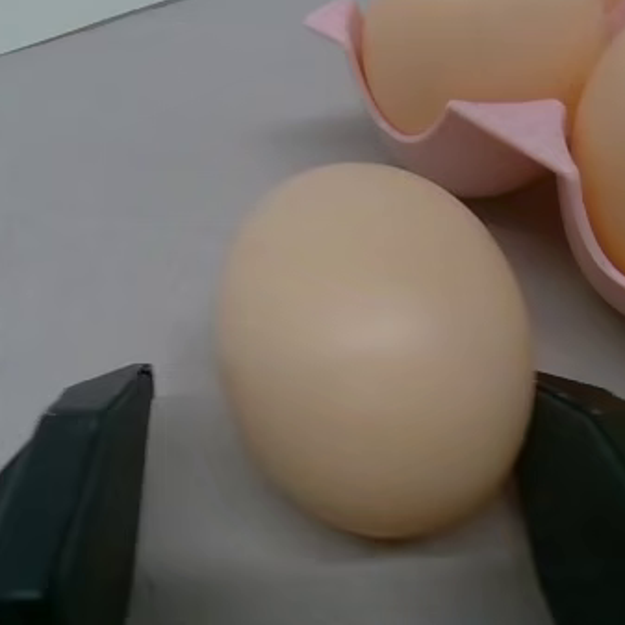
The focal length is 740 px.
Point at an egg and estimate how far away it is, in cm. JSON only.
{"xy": [373, 336], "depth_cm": 7.9}
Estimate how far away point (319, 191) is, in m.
0.091
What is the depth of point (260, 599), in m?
0.087
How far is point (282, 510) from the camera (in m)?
0.092
